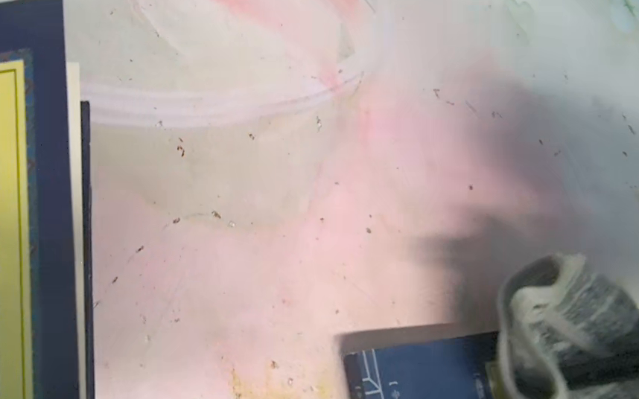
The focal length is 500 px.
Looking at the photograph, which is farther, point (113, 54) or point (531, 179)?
point (531, 179)

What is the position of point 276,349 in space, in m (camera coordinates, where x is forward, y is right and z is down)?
(0.233, -0.022, 0.065)

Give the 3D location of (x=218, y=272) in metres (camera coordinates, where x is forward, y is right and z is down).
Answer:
(0.225, -0.047, 0.032)

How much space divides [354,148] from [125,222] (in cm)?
14.3

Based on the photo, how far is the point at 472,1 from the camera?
41.9 centimetres

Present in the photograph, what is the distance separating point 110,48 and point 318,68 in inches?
4.92

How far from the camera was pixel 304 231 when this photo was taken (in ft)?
0.857

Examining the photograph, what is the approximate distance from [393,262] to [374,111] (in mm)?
86

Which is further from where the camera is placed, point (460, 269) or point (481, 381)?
point (460, 269)

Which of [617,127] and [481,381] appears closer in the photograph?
[481,381]

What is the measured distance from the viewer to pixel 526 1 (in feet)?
1.529

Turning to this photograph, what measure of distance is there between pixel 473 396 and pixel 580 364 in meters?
0.055

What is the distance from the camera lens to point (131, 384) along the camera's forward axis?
0.188 meters

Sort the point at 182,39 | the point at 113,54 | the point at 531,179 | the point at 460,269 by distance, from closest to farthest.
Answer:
the point at 113,54 < the point at 182,39 < the point at 460,269 < the point at 531,179

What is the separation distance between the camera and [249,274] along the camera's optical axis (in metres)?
0.235

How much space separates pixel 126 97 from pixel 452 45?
0.819ft

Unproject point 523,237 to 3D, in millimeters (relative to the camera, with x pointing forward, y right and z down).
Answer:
(366, 123, 22)

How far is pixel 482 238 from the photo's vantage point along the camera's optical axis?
13.47 inches

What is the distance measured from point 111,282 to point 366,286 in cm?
13.5

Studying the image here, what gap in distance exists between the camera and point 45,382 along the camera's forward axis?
0.110 m

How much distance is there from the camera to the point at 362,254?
28.1 centimetres

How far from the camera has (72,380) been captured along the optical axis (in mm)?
111

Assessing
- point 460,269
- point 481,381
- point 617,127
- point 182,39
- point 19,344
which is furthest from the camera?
point 617,127
